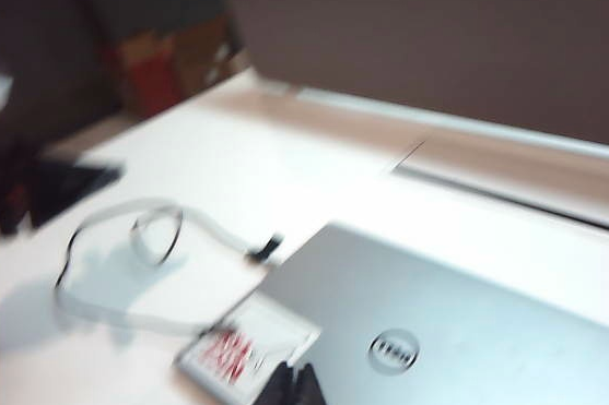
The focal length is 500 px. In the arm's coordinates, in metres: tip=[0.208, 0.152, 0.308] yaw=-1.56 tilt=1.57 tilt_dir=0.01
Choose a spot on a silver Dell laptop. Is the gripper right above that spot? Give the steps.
Silver Dell laptop: pixel (436, 359)
Where the gripper would land: below the image
Gap right in the image ≈ 0.049 m
Gap up in the image ≈ 0.210 m
Image right, in the arm's axes = (cos(yaw), sin(yaw)) = (cos(-1.56), sin(-1.56)) = (0.011, -1.000)
Image up, in the arm's axes = (-sin(yaw), cos(yaw)) = (1.000, 0.011)
Move = gap right · image right + gap up · image up = 0.049 · (0.011, -1.000) + 0.210 · (1.000, 0.011) = (0.211, -0.047) m
Goal = tip + move = (0.208, 0.152) + (0.211, -0.047) = (0.419, 0.105) m
Length of the move = √(0.211² + (-0.047)²) = 0.216 m
Lined up (within 0.02 m)? 0.216 ≥ 0.02, so no
